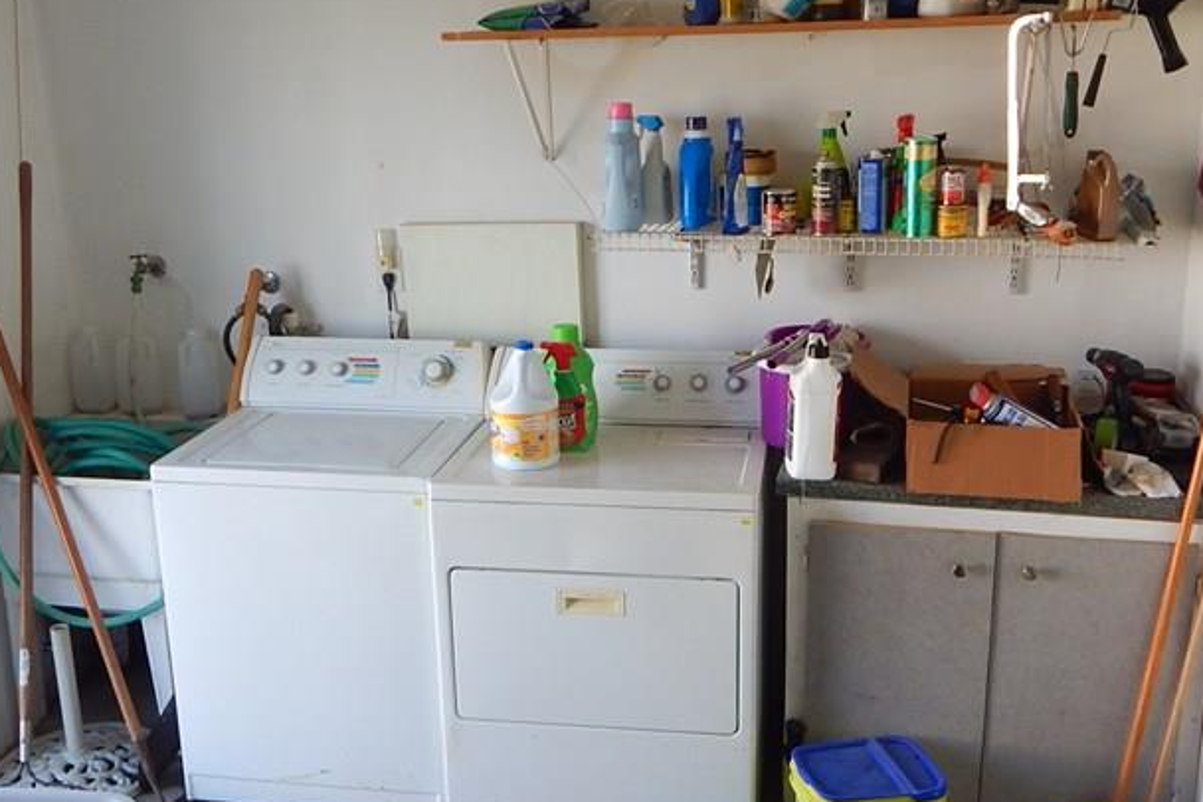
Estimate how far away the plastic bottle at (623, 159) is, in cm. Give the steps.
Opposite edges: (623, 101), (622, 233)
Real size ≈ 31.3 cm
Size in pixels = √((623 − 622)² + (233 − 101)²) = 132 px
Focal length ≈ 1290 px
Distance from the camera = focal length × real size / size in pixels = 1290 × 31.3 / 132 = 305.9 cm
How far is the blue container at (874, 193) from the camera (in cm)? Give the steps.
Opposite edges: (872, 151), (872, 236)
Real size ≈ 20.1 cm
Size in pixels = 236 − 151 = 85 px
Distance from the camera = focal length × real size / size in pixels = 1290 × 20.1 / 85 = 305.0 cm
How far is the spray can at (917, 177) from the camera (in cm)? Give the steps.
Opposite edges: (917, 128), (910, 239)
Real size ≈ 25.1 cm
Size in pixels = √((917 − 910)² + (239 − 128)²) = 111 px
Distance from the camera = focal length × real size / size in pixels = 1290 × 25.1 / 111 = 291.7 cm
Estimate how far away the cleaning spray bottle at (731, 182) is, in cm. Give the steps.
Opposite edges: (734, 115), (733, 234)
Real size ≈ 27.4 cm
Size in pixels = √((734 − 733)² + (234 − 115)²) = 119 px
Distance from the camera = focal length × real size / size in pixels = 1290 × 27.4 / 119 = 297.0 cm
